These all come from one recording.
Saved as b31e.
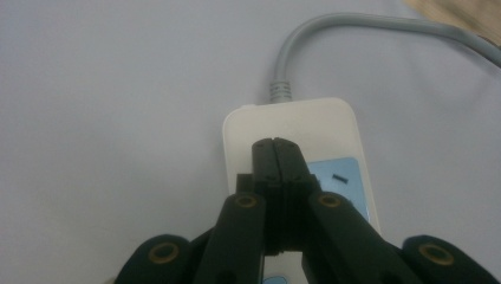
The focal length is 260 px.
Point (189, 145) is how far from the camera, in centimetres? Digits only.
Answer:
16.0
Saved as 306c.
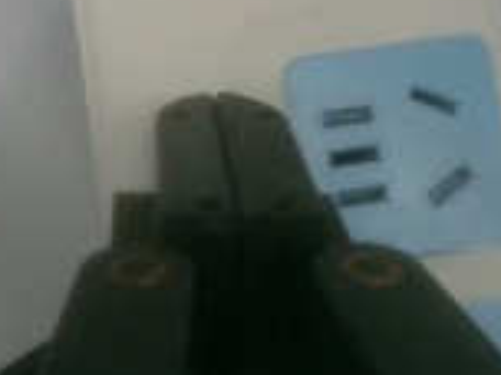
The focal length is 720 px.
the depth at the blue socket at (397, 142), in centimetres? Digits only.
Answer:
11.9
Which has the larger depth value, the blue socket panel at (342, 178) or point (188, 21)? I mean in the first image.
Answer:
point (188, 21)
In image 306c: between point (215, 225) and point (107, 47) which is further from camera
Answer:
point (107, 47)
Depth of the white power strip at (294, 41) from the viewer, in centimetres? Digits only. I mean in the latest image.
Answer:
11.7
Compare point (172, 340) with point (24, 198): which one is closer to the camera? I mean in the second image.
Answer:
point (172, 340)
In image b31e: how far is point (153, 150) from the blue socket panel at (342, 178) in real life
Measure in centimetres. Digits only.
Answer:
11.1
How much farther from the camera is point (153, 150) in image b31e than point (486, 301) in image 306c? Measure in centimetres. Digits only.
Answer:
3.7
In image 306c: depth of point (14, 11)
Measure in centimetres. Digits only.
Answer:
13.8
